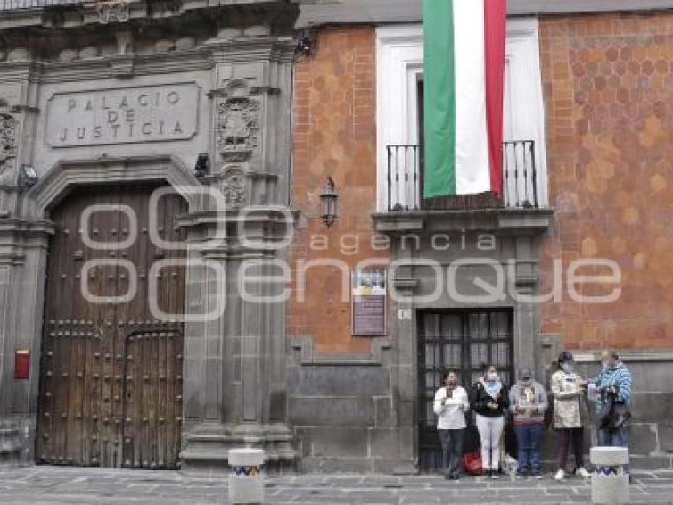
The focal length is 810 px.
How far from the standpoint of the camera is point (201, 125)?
12.0 meters

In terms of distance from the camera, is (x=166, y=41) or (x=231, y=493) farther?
(x=166, y=41)

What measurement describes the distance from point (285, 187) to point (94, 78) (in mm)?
3568

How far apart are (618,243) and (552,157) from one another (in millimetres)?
1466

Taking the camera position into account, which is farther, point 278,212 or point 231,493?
point 278,212

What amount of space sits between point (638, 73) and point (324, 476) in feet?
23.0

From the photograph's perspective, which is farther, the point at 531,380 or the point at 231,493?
the point at 531,380

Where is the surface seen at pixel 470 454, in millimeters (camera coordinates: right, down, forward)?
(1769, 2672, 10728)

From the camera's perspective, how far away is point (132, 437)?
38.0 feet

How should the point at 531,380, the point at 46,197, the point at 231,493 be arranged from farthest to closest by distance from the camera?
the point at 46,197 → the point at 531,380 → the point at 231,493

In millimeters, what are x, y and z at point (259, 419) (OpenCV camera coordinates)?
(-1040, 2267, 10979)

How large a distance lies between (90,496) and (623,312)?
7.12 meters

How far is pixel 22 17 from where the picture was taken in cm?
1225

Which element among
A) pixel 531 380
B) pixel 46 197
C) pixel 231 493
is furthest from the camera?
pixel 46 197

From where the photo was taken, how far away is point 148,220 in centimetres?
1214

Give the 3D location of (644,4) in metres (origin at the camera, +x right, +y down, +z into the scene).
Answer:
(4.32, -3.47, 11.39)

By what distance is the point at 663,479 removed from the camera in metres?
9.84

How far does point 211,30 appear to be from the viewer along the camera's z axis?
1212 cm

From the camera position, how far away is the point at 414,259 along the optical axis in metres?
11.2

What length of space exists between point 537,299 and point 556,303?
0.27 metres

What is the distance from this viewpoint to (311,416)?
11100mm

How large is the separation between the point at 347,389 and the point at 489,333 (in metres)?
2.12

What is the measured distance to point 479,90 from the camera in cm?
1072
